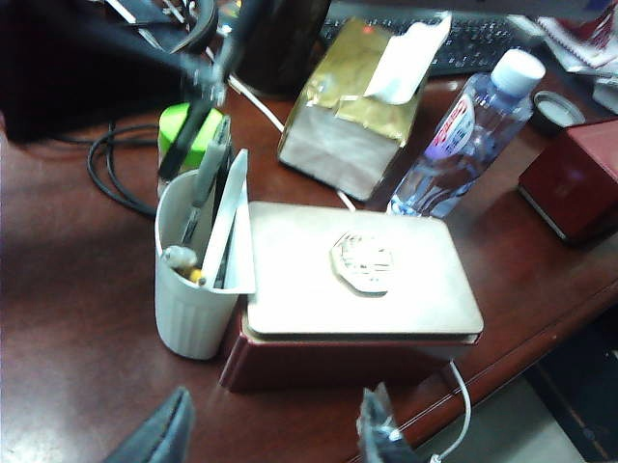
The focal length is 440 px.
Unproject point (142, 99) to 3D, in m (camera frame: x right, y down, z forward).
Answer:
(-0.076, -0.058, 0.195)

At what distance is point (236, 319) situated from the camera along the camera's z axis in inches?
9.74

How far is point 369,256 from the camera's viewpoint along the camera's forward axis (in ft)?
0.906

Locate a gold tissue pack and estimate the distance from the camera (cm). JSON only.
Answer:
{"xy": [353, 106], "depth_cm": 38.5}

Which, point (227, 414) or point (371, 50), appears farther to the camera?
point (371, 50)

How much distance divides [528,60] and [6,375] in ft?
1.329

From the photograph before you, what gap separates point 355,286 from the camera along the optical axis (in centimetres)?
26.2

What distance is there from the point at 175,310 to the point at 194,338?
0.030 metres

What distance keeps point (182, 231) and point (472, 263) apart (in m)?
0.292

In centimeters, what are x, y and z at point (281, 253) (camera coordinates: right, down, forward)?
(-2.0, 1.4, 26.5)

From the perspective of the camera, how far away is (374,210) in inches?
17.50

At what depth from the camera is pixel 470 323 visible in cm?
27.7

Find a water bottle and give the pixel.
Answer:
(463, 130)

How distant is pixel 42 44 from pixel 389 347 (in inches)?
9.01

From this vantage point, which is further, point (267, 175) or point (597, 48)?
point (597, 48)

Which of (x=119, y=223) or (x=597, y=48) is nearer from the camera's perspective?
(x=119, y=223)

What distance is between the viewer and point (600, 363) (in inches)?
43.56

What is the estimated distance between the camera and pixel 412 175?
0.408 metres

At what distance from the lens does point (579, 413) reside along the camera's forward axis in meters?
1.172
